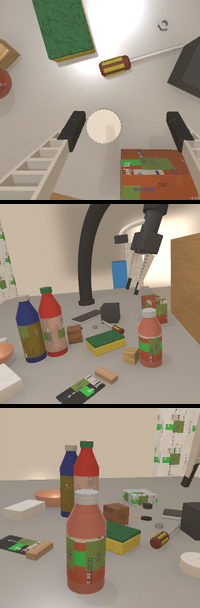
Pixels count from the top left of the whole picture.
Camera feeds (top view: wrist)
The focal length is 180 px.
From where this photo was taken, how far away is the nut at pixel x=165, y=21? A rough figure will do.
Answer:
Around 26 cm.
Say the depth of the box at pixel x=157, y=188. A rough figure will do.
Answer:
Around 19 cm.
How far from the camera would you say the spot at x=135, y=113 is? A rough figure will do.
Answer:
Around 27 cm.
